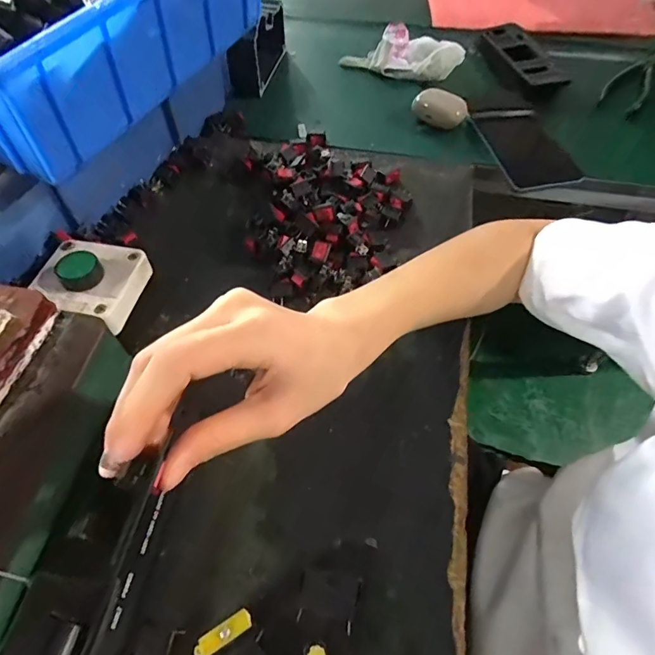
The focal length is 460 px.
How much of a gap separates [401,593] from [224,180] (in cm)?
38.3

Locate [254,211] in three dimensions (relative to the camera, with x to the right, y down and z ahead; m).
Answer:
(-0.066, -0.106, 0.418)

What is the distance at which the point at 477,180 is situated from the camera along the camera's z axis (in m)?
0.509

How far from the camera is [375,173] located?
44.7 centimetres

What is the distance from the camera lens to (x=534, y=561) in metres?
0.352

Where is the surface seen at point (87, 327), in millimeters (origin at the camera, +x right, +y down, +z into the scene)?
(-152, 0, 291)

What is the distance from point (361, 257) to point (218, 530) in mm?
235

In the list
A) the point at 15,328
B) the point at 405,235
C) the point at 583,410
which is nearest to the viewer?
the point at 15,328

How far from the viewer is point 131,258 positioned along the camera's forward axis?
33.8cm

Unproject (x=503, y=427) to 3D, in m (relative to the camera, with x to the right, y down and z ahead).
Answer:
(0.404, 0.228, 1.046)

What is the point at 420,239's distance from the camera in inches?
16.39

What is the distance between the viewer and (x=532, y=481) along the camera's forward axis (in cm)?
45.1

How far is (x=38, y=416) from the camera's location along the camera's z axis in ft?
0.854

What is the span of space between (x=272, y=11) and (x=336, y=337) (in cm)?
46.7

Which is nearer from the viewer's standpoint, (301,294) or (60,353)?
(60,353)

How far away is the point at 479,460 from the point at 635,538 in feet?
0.822

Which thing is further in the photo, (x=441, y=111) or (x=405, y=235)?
(x=441, y=111)

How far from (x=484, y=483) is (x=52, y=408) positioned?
397mm

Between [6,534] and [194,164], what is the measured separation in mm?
357

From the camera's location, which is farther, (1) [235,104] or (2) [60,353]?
(1) [235,104]

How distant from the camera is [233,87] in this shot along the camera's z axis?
50.4 centimetres

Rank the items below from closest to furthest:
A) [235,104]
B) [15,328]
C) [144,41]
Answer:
[15,328], [144,41], [235,104]

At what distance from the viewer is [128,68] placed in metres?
0.325
